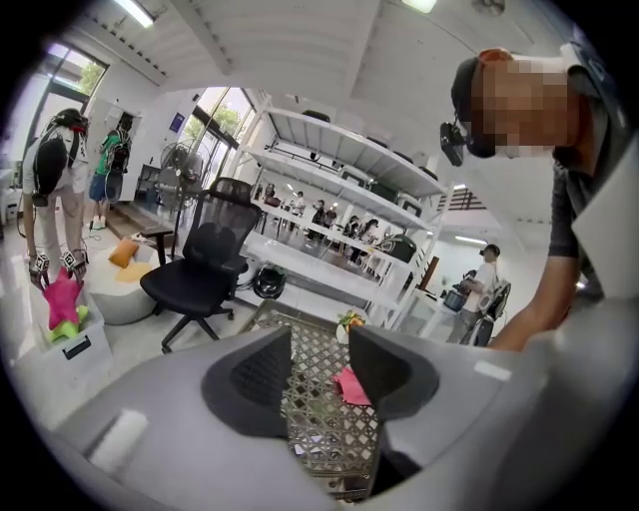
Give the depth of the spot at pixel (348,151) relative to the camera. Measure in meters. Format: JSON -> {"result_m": 1.34}
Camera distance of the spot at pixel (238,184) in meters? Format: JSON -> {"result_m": 0.98}
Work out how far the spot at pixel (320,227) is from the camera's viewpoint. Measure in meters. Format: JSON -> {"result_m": 1.22}
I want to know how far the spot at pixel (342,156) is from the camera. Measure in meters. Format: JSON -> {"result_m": 1.51}
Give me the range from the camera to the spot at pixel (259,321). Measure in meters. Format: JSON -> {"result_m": 0.50}
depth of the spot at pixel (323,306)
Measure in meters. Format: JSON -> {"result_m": 1.72}
